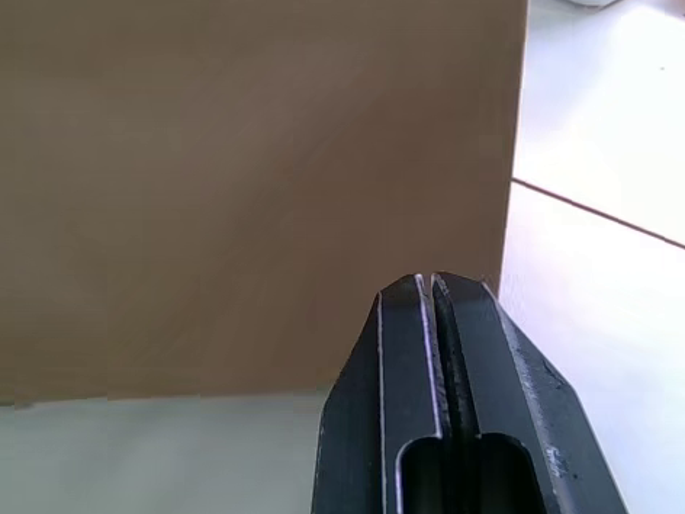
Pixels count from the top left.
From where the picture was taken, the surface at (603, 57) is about 29.3cm away.
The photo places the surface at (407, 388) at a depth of 6.7cm.
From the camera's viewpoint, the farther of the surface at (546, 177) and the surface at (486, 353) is the surface at (546, 177).
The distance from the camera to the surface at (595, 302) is 19.2cm.
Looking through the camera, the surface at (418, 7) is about 9.0cm away.
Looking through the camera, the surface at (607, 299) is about 19.2cm away.
